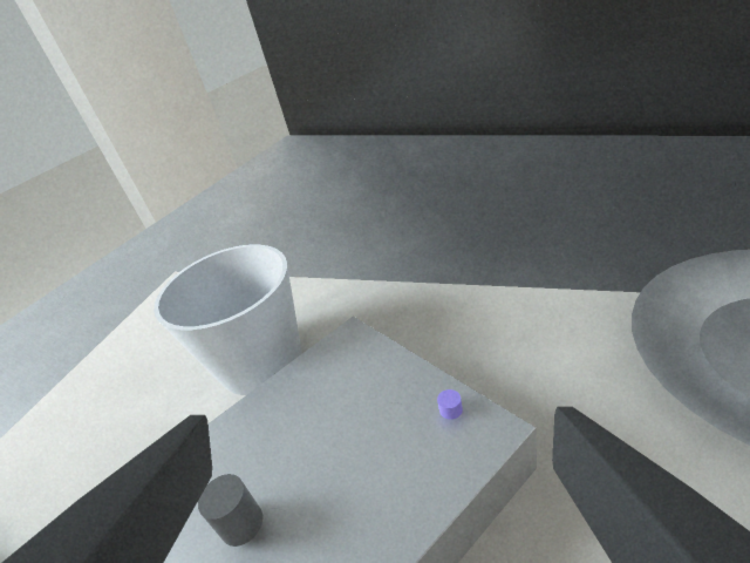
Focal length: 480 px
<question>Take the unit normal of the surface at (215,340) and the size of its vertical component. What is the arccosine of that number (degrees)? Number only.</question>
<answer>80</answer>
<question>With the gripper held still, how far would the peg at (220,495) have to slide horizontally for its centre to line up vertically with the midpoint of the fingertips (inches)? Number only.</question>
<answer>3.7</answer>
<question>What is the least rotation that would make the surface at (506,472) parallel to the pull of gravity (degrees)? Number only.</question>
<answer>0</answer>
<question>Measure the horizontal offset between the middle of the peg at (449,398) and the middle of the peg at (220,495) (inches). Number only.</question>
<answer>4.5</answer>
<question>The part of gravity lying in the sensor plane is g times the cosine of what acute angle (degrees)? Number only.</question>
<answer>36</answer>
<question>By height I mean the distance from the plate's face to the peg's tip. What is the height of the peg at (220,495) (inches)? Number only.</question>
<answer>1.0</answer>
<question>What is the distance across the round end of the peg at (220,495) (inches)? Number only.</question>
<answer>0.8</answer>
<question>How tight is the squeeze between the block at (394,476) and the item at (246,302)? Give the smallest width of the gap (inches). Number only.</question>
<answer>0.8</answer>
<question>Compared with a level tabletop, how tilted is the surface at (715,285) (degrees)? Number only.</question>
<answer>19</answer>
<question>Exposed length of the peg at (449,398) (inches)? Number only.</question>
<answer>0.3</answer>
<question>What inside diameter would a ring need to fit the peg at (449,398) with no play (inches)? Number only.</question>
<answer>0.5</answer>
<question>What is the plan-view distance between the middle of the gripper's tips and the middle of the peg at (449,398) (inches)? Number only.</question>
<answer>3.4</answer>
